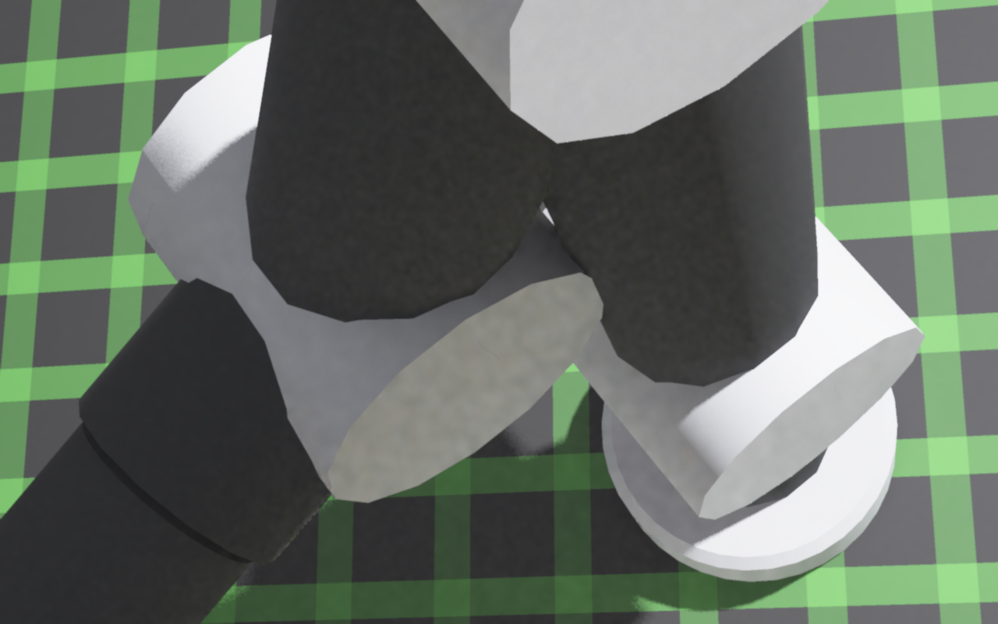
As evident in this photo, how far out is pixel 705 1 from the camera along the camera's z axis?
0.23m

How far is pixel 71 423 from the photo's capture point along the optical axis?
715mm

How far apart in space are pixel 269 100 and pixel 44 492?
12.7cm

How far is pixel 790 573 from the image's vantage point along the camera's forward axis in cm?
63.1

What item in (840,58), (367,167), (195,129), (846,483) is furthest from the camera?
(840,58)

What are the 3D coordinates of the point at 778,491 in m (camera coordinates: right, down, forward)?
(0.095, 0.061, 0.600)

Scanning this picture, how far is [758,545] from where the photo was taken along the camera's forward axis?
2.005ft

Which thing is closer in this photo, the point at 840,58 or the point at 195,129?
the point at 195,129

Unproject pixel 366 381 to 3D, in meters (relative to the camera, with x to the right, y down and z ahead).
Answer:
(-0.028, 0.015, 0.377)

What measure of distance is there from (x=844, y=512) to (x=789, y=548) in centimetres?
2.2

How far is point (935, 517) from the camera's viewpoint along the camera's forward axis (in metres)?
0.64

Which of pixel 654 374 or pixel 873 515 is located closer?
pixel 654 374

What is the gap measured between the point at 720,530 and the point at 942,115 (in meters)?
0.19

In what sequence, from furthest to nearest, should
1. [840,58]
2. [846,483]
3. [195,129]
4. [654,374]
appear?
1. [840,58]
2. [846,483]
3. [654,374]
4. [195,129]

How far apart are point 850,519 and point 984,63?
19.3cm

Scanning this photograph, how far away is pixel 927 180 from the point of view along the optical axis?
67.3 cm

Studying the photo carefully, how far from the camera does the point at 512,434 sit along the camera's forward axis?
0.68 meters

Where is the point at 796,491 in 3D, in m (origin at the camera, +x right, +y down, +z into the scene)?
(0.103, 0.062, 0.614)

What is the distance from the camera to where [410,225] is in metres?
0.33

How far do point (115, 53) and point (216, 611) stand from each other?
9.71 inches

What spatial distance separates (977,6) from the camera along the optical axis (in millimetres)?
689
